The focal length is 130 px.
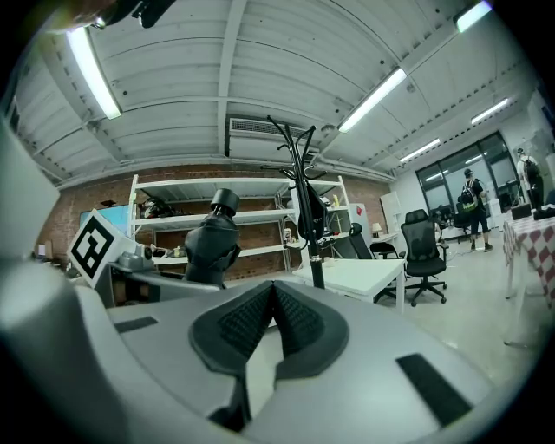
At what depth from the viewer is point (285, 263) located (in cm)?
197.6

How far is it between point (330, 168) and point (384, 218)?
255.2 centimetres

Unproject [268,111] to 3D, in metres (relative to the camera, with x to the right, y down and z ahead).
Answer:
(-0.123, -1.555, 1.594)

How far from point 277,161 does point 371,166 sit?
2830 mm

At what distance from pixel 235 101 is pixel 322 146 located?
1.779 metres

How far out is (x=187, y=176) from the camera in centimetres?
182.8

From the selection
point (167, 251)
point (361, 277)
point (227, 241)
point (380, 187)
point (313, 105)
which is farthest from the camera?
point (380, 187)

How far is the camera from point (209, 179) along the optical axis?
1326 mm

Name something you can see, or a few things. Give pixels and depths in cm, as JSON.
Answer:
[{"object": "rack", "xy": [308, 218], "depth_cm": 57.1}, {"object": "umbrella", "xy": [214, 247], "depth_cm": 14.8}]

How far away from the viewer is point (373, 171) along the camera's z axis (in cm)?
306.6

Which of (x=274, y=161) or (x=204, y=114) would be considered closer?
(x=204, y=114)

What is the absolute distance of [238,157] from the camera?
2051 mm

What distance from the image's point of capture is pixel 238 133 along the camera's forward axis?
5.332ft

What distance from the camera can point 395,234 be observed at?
2556mm

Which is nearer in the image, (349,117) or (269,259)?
(349,117)

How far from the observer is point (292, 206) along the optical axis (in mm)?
1837

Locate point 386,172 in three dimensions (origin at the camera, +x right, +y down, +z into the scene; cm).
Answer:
(400.4, -168.2, 381.7)

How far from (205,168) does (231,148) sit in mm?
562
